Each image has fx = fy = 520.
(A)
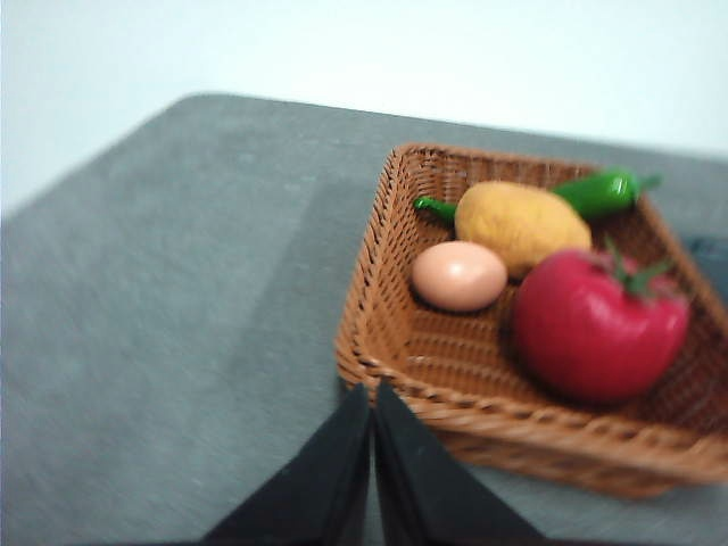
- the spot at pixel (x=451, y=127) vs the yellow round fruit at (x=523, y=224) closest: the yellow round fruit at (x=523, y=224)
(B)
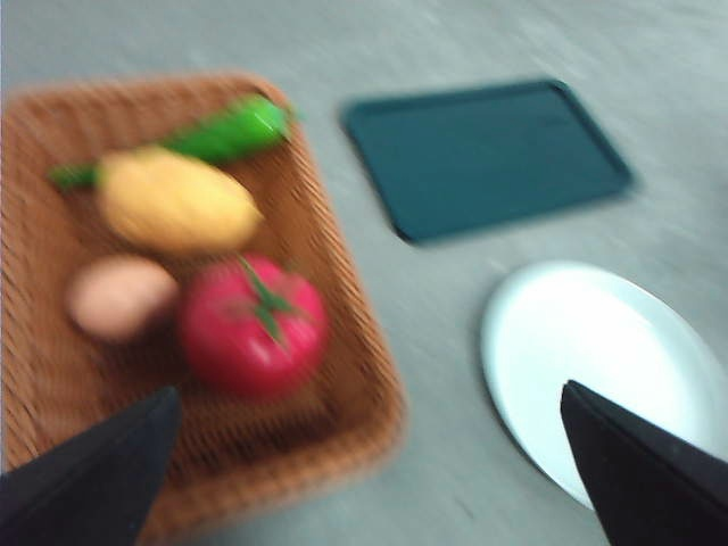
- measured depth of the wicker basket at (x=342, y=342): 32 cm
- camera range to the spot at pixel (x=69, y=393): 29 cm
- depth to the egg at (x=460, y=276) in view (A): 30 cm
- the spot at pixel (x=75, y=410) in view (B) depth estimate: 29 cm
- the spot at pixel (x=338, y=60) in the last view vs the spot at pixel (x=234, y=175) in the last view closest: the spot at pixel (x=234, y=175) in the last view
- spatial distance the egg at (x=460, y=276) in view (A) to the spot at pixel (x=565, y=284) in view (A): 7 cm
